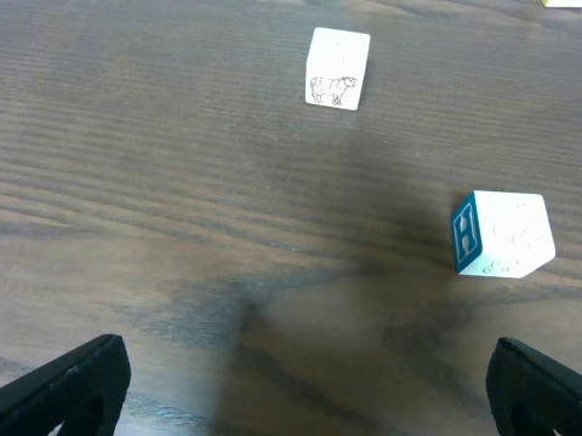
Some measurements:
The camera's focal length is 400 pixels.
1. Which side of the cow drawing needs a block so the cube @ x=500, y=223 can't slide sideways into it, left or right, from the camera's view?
right
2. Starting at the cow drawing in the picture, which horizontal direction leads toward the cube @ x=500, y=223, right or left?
right
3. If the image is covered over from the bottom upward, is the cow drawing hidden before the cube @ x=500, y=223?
no
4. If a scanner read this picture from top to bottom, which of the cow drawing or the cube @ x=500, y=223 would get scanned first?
the cow drawing
